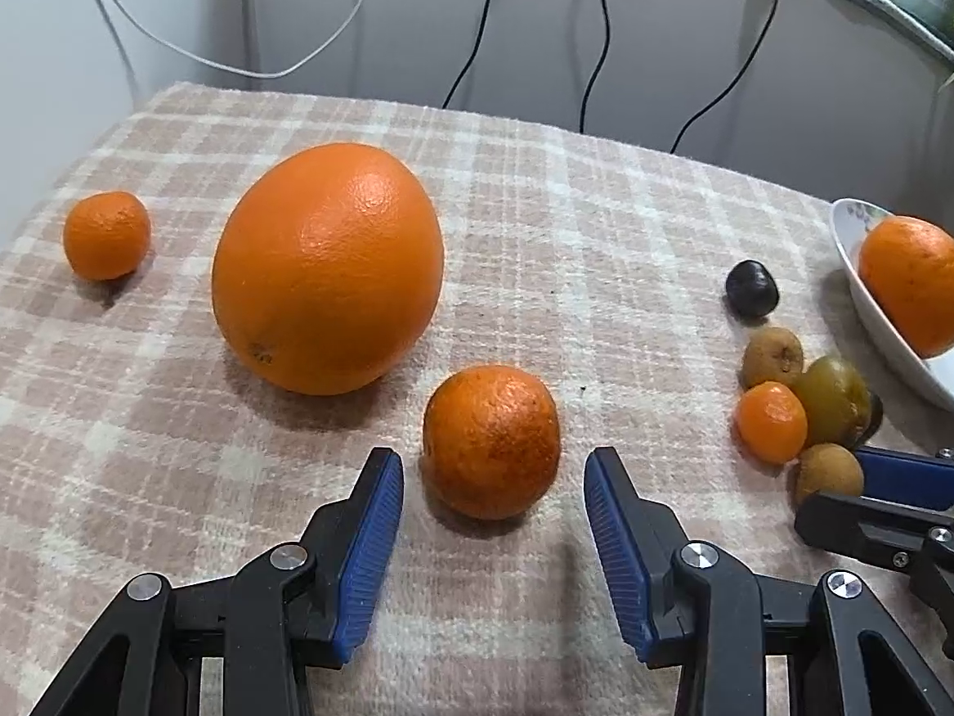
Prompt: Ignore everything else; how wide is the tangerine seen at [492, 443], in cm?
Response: I'd estimate 3.3 centimetres.

